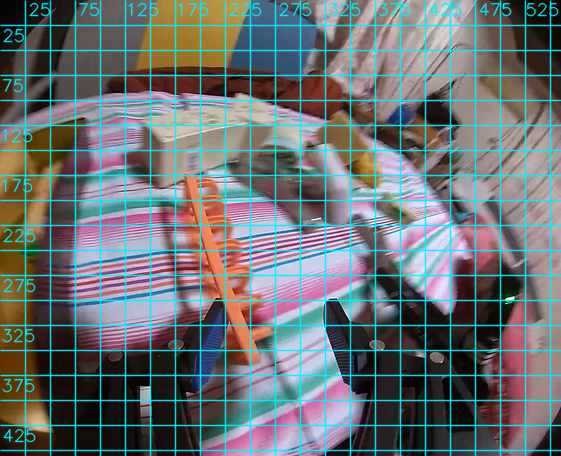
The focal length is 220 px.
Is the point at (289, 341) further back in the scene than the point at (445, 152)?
nope
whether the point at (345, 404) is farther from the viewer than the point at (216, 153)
nope
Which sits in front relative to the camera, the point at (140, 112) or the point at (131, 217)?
The point at (131, 217).
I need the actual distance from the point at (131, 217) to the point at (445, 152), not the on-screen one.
It's about 108.2 inches.
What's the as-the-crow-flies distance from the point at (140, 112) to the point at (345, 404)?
Straight line: 16.8 inches.
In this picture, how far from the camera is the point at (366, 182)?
Approximately 14.5 inches.
